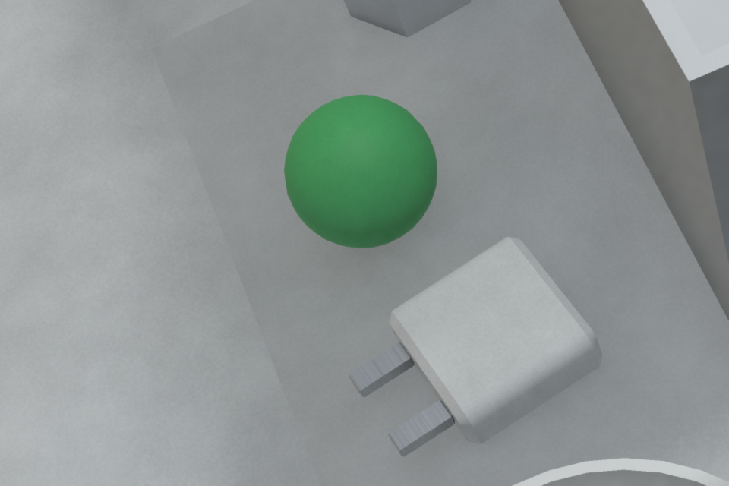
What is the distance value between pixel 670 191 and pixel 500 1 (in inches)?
4.15

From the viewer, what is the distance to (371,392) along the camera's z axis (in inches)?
19.69

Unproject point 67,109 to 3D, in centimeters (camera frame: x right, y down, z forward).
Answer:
(-9.5, -4.3, 59.7)

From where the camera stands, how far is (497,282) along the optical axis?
0.49 meters

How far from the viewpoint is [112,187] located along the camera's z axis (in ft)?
1.88

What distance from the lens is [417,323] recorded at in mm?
495

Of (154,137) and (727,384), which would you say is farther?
(154,137)

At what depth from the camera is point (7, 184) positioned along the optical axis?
587 millimetres

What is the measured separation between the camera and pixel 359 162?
1.644ft

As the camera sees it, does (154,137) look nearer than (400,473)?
No

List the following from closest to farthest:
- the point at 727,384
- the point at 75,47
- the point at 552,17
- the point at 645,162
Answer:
1. the point at 727,384
2. the point at 645,162
3. the point at 552,17
4. the point at 75,47

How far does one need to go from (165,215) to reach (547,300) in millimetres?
133

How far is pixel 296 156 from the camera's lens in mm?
511

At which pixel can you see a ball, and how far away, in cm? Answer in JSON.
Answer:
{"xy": [361, 171], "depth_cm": 50.1}

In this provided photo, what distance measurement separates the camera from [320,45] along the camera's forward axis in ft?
1.91

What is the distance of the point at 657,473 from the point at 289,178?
5.43 inches

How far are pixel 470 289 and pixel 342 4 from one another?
0.431 feet

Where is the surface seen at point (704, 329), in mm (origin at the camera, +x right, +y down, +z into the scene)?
(89, 23, 490)
